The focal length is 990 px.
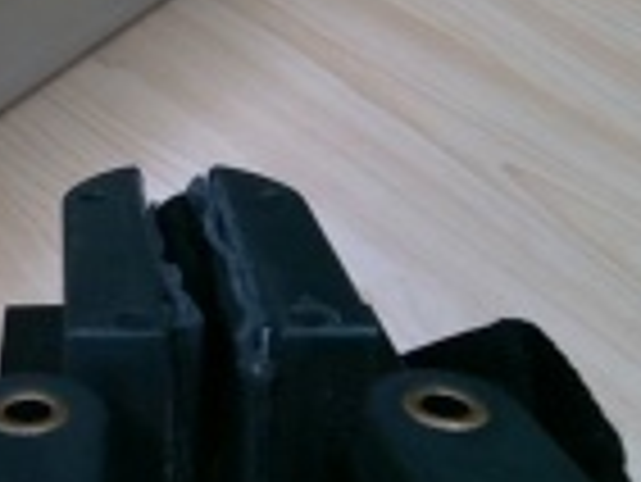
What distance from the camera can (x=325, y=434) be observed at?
0.259ft

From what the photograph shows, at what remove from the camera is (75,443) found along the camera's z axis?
0.065 meters

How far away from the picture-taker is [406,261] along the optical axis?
34.8cm

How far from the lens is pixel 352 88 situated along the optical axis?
39.2cm

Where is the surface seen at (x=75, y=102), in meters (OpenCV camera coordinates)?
(-0.096, -0.054, 0.378)

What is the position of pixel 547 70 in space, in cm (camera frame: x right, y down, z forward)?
(8.4, -6.6, 40.4)

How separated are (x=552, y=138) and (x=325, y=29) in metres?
0.097

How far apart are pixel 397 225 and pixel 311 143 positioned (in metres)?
0.046

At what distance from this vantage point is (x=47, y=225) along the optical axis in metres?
0.344

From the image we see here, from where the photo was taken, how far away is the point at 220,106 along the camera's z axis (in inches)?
15.05

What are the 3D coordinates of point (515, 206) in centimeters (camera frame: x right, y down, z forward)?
(6.4, -1.2, 36.4)

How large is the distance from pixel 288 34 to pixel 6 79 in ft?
0.386

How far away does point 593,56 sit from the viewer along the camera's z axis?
0.409m

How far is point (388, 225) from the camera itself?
1.168 feet

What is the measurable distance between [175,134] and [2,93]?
0.068 m

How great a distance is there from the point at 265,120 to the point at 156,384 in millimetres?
309

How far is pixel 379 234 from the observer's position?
353mm
